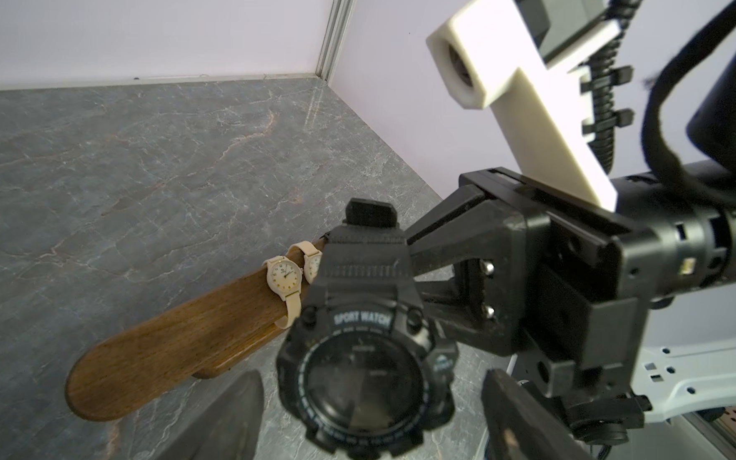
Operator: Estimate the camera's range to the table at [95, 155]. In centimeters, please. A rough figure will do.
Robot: 36 centimetres
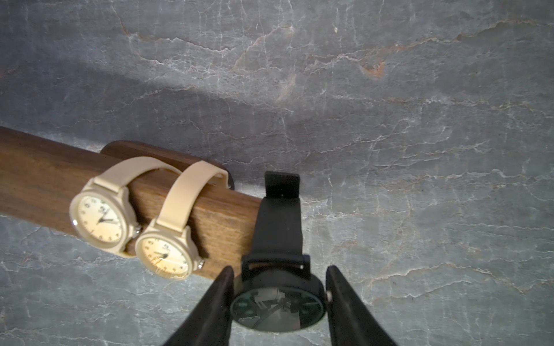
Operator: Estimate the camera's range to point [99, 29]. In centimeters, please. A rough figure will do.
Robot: 19 centimetres
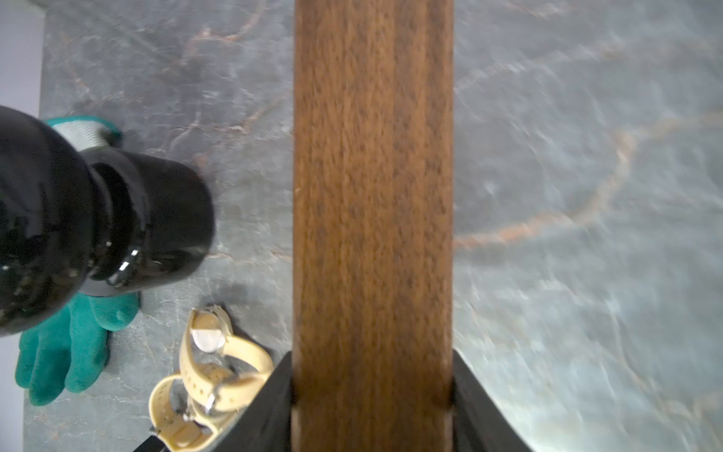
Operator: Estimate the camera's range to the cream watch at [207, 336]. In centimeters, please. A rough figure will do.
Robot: 19 centimetres
